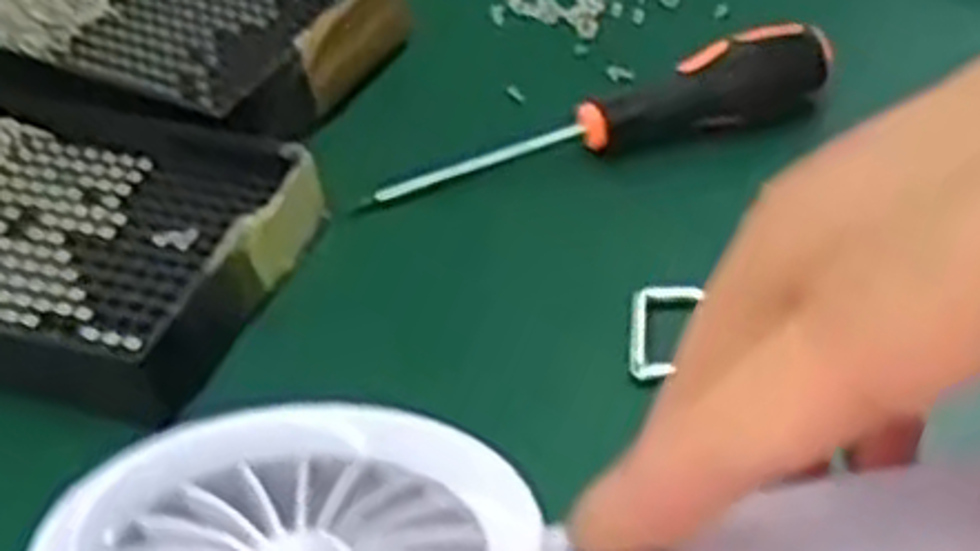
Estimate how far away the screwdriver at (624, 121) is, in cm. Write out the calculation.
Edge pixels: (376, 190), (828, 78)
Actual span across the view ≈ 13.7 cm
Apparent span = sqrt((828 - 376)^2 + (190 - 78)^2) = 466 px
Focal length ≈ 1440 px
Distance = focal length * actual span / apparent span = 1440 * 13.7 / 466 = 42.3 cm
